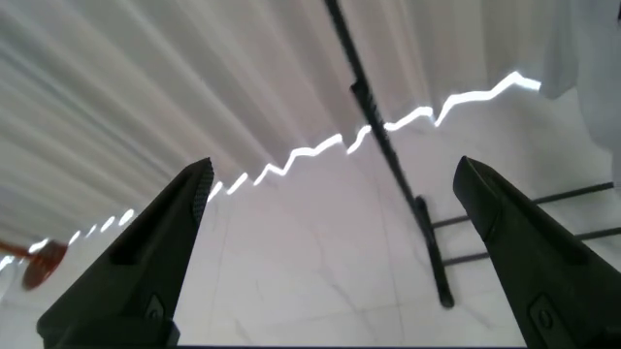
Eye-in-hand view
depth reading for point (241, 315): 4 feet.
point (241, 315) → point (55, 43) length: 4 feet.
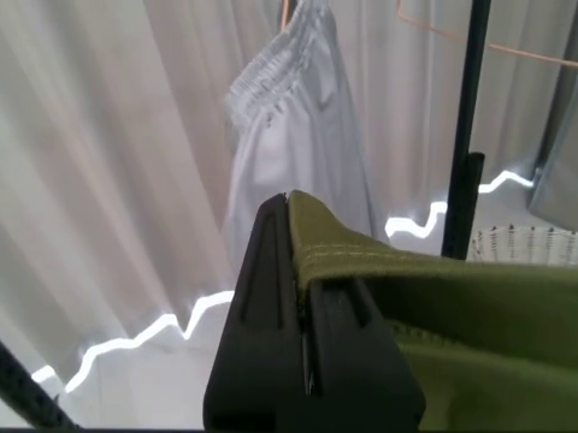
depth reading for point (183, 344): 4 feet.
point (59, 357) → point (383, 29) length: 5 feet.
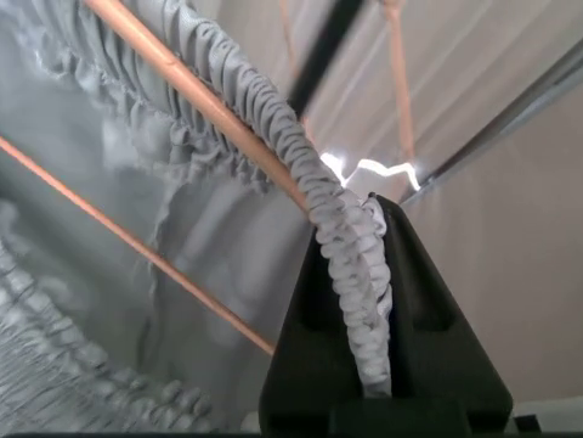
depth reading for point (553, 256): 4 feet.
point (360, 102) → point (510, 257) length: 2 feet.
